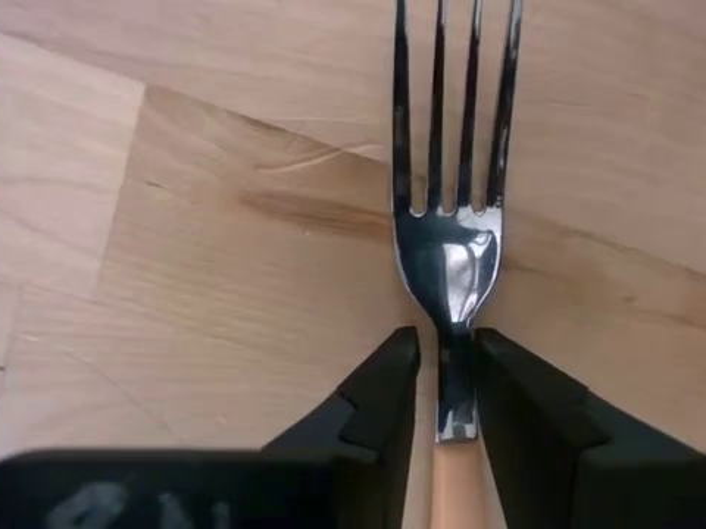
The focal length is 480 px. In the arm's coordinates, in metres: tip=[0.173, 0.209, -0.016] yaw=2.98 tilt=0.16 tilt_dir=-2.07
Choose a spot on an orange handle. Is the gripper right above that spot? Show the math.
Orange handle: at (456, 492)
Spot straight below the gripper: (448, 346)
Gap right in the picture: about 0.003 m
Gap up in the picture: about -0.035 m
Picture right, in the arm's axes = (cos(yaw), sin(yaw)) = (cos(2.98), sin(2.98)) = (-0.987, 0.161)
Picture up, in the arm's axes = (-sin(yaw), cos(yaw)) = (-0.161, -0.987)
Move = gap right * picture right + gap up * picture up = 0.003 * (-0.987, 0.161) + (-0.035) * (-0.161, -0.987) = (0.003, 0.035) m
Goal = tip + move = (0.173, 0.209) + (0.003, 0.035) = (0.176, 0.244) m
Length of the move = sqrt(0.003^2 + 0.035^2) = 0.035 m
Lined up (within 0.02 m)? 0.035 >= 0.02, so no
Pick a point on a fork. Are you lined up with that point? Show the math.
Fork: at (450, 221)
Spot straight below the gripper: (448, 346)
Gap right in the picture: about -0.001 m
Gap up in the picture: about 0.029 m
Picture right, in the arm's axes = (cos(yaw), sin(yaw)) = (cos(2.98), sin(2.98)) = (-0.987, 0.161)
Picture up, in the arm's axes = (-sin(yaw), cos(yaw)) = (-0.161, -0.987)
Move = gap right * picture right + gap up * picture up = -0.001 * (-0.987, 0.161) + 0.029 * (-0.161, -0.987) = (-0.004, -0.029) m
Goal = tip + move = (0.173, 0.209) + (-0.004, -0.029) = (0.169, 0.180) m
Length of the move = sqrt((-0.004)^2 + (-0.029)^2) = 0.029 m
Lined up (within 0.02 m)? 0.029 >= 0.02, so no
